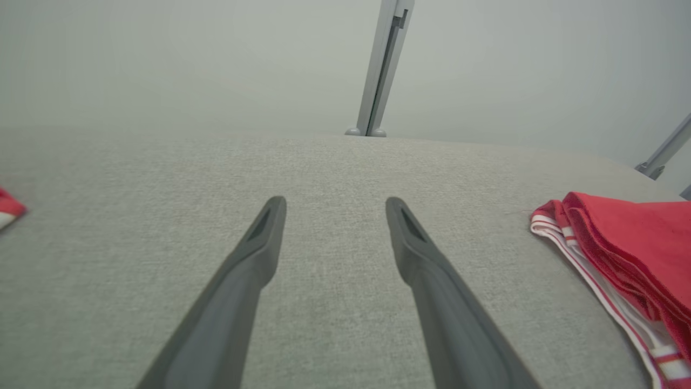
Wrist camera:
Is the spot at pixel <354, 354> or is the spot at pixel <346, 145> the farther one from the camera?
The spot at pixel <346, 145>

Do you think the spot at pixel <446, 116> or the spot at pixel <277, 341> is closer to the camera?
The spot at pixel <277, 341>

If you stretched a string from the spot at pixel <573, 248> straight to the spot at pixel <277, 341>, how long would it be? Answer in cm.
Approximately 23.4 centimetres

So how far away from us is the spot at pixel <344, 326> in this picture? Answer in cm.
Approximately 14.4 centimetres

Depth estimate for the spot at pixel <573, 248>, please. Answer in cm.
Approximately 20.7 centimetres

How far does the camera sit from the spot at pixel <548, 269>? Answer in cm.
Approximately 19.8 centimetres

